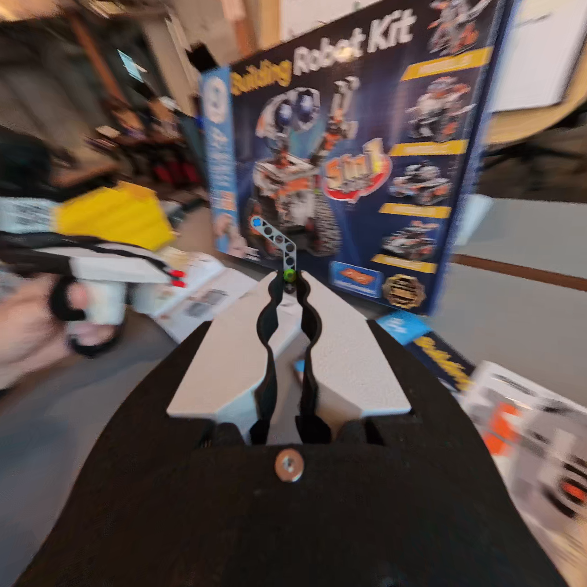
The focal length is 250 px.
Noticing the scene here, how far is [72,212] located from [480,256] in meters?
0.767

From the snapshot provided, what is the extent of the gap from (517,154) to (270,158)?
2.537m

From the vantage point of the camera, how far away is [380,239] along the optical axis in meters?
0.218

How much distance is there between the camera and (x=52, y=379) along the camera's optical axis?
0.299m

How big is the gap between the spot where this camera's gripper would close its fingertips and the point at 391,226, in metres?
0.110

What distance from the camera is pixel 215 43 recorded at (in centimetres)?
447.1

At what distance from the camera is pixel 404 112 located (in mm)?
181

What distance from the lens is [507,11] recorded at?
138 millimetres

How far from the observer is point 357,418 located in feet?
0.208

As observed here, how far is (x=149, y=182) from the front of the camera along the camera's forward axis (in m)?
4.266

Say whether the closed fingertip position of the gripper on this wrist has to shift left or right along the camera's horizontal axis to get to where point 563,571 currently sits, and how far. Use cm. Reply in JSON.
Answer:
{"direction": "right", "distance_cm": 12.7}

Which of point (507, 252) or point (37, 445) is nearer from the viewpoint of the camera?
point (37, 445)

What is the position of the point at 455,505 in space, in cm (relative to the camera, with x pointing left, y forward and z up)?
(-2.9, 4.5, -3.8)

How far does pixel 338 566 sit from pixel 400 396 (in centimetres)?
4.0

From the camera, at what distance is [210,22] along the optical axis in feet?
14.267

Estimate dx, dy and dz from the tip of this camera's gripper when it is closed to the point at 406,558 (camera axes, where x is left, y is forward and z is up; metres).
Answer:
(-0.020, -0.114, -0.055)

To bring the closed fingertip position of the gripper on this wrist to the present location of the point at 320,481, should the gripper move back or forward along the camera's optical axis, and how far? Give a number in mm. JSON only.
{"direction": "back", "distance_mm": 105}

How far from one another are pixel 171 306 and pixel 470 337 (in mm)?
353

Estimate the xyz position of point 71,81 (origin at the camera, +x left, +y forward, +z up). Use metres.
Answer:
(4.187, 4.636, 3.997)

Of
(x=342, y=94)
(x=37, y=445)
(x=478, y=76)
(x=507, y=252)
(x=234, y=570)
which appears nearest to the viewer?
(x=234, y=570)

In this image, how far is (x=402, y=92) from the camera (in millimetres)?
178

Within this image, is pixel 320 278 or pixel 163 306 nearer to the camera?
pixel 320 278

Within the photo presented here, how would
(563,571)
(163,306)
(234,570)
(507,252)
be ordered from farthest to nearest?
1. (163,306)
2. (507,252)
3. (563,571)
4. (234,570)

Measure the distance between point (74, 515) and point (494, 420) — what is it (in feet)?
0.708

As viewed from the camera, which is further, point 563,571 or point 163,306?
point 163,306

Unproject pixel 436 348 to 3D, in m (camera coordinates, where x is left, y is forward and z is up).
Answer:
(-0.122, 0.210, -0.047)

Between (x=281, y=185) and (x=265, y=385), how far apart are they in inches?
9.81
